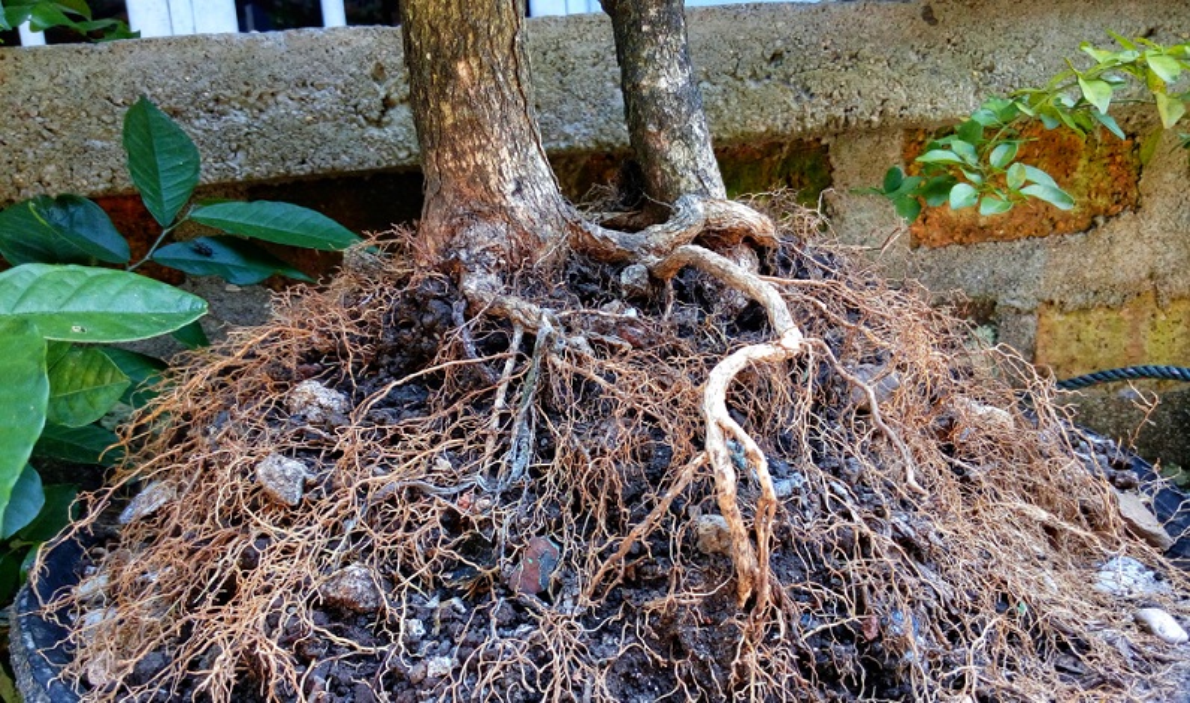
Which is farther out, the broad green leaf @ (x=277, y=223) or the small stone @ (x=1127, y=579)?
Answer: That's the broad green leaf.
